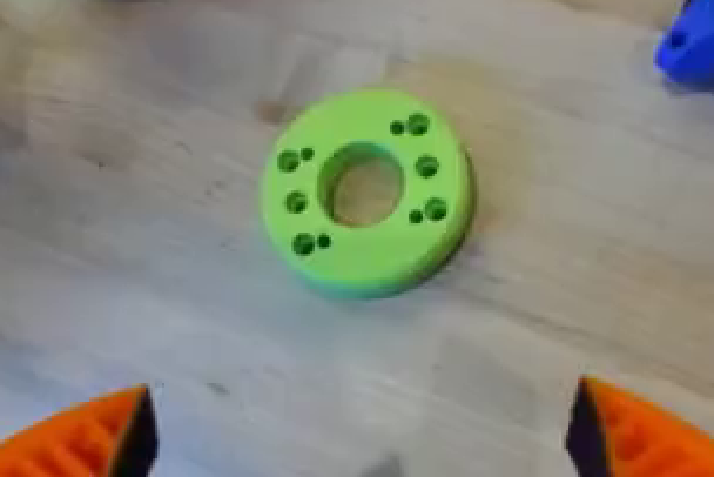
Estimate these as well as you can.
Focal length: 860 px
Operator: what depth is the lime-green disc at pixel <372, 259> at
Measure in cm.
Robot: ~35.6 cm
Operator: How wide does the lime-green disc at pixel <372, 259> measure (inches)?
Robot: ~3.5 in
